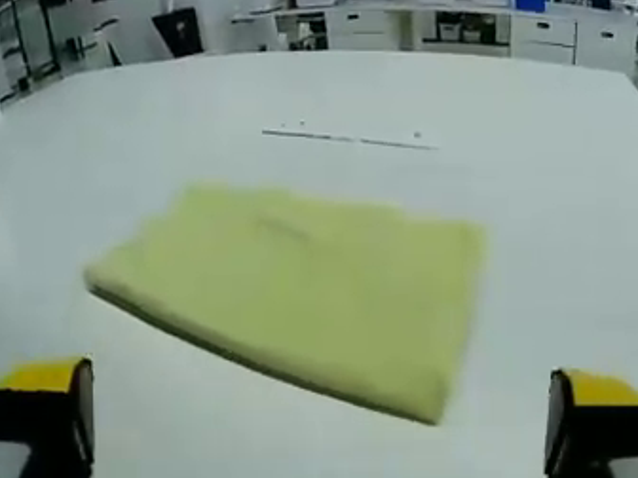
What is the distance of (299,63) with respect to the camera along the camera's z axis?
41.56 inches

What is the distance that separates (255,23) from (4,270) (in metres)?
2.59

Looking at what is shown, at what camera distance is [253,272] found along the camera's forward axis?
14.96 inches

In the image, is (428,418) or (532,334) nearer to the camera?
(428,418)

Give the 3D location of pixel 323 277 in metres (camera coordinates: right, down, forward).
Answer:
(0.004, 0.036, 0.365)

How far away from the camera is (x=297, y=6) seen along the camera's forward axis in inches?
83.17

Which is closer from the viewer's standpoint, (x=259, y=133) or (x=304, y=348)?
(x=304, y=348)

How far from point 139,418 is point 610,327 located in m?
0.38

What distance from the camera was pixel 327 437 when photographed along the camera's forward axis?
0.24 meters

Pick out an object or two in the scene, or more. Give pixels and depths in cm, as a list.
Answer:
- garment [304, 287]: 35.8 cm

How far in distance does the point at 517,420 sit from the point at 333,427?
0.12 metres

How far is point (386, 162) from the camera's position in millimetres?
528

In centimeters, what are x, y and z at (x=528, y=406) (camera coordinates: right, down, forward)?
(14.4, 12.2, 23.5)

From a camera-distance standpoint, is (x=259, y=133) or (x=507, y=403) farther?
(x=259, y=133)

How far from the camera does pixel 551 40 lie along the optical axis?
1.69m

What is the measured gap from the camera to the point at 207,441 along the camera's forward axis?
0.25 m

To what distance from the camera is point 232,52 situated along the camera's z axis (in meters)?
2.42

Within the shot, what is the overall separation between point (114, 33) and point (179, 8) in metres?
0.78
